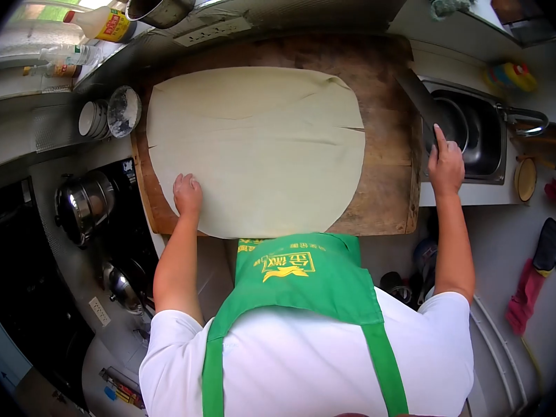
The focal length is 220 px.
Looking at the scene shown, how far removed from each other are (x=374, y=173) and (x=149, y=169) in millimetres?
758

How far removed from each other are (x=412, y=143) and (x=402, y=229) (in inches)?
10.37

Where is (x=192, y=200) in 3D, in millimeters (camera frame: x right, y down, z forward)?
(-231, -22, 551)

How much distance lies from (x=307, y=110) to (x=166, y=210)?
60.7 cm

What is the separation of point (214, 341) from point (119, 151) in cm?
91.7

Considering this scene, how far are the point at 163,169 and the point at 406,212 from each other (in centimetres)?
81.2

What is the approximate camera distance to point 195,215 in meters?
0.544

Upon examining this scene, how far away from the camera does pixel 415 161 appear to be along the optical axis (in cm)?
51.3

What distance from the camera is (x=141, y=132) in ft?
2.073

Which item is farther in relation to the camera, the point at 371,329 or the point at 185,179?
the point at 185,179

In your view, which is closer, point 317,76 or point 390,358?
point 390,358

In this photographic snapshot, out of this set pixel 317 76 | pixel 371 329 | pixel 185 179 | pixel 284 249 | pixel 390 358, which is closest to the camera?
pixel 390 358

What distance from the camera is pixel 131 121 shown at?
23.65 inches

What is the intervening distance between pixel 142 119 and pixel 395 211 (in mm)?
907

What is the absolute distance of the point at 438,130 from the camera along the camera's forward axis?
14.30 inches

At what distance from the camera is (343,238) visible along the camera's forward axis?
22.02 inches

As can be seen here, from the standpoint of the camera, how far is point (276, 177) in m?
0.574

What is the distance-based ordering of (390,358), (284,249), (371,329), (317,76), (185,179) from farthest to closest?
(185,179) → (317,76) → (284,249) → (371,329) → (390,358)

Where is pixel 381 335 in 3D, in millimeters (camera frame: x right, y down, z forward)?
(120, 148, 197)

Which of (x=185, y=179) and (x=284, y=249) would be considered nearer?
(x=284, y=249)

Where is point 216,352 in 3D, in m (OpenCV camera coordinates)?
(-0.071, 0.167, 0.201)

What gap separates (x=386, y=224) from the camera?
600 mm

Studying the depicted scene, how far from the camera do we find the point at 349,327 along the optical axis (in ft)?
0.692
